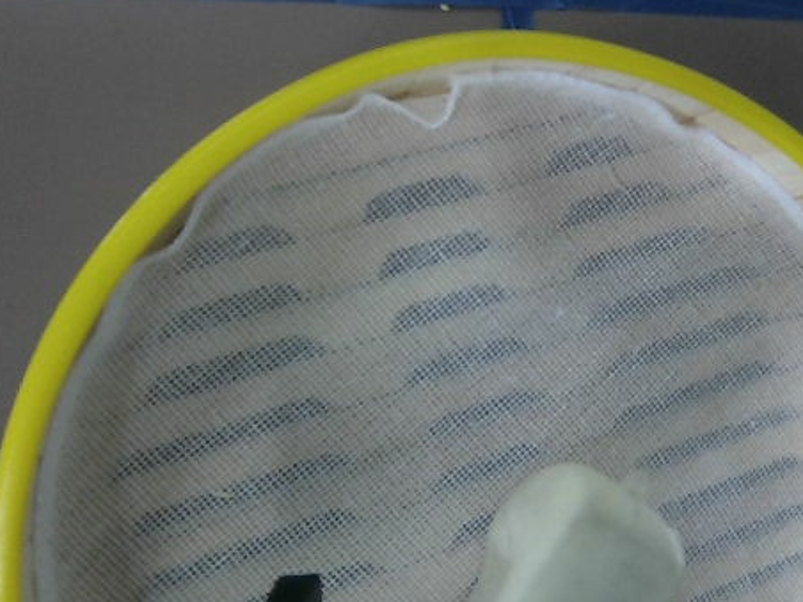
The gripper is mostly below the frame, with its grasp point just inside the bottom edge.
How much more forward travel do the fingers need to be level with the cream bun located at (553,576)? No need to be exact.
4 cm ahead.
does the tray located at (500,45) fall within 20 cm of gripper tips
Yep
